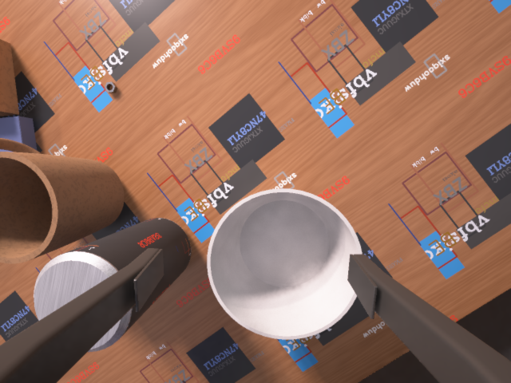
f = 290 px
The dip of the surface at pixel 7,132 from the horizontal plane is 0 deg.
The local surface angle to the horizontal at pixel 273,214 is 0 deg.
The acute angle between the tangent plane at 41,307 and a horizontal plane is 0 deg.
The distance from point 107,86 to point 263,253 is 22.5 cm.
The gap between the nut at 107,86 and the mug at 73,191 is 6.9 cm.
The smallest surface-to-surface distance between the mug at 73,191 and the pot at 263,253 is 10.6 cm.
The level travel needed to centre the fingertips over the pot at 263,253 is 2.4 cm.
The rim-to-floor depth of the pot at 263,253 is 5.9 cm.
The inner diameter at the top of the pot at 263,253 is 11.3 cm.
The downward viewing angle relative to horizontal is 82 deg.
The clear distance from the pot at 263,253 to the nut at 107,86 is 17.4 cm.
